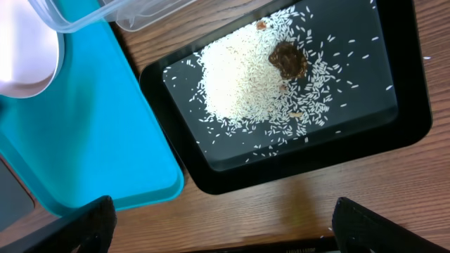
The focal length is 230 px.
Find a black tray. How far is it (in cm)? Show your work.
Pixel: (391, 124)
Endpoints: (159, 120), (420, 53)
Apparent size = √((420 - 159)² + (120 - 53)²) = 269 px
Real size ≈ 28.4 cm
Depth = focal length · real size / apparent size = 230 · 28.4 / 269 = 24.3 cm
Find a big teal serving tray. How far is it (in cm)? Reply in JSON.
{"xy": [85, 150], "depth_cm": 36.7}
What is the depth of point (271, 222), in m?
0.360
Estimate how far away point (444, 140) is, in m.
0.264
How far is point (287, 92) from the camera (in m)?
0.272
